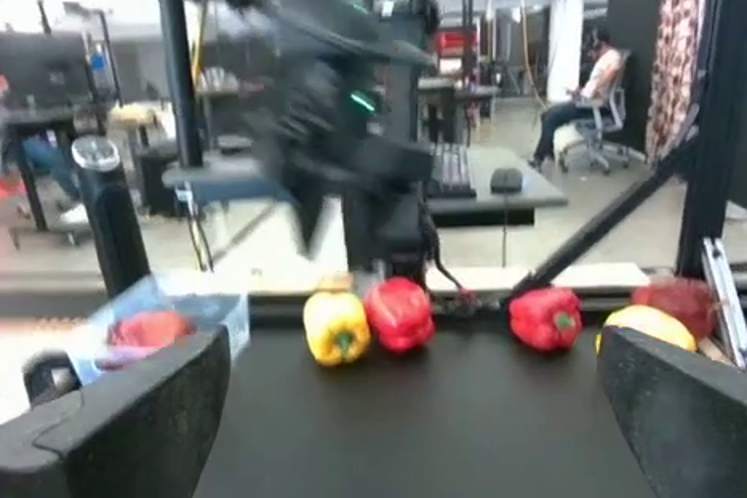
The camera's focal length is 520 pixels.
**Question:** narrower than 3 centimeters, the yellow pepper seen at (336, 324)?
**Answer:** no

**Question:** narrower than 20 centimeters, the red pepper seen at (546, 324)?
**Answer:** yes

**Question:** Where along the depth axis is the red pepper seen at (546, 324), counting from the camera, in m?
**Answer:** Estimated at 0.591 meters.

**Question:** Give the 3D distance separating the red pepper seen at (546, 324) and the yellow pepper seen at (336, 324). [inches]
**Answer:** Somewhere around 9.4 inches.

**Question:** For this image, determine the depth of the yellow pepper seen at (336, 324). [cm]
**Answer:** The depth is 58.7 centimeters.

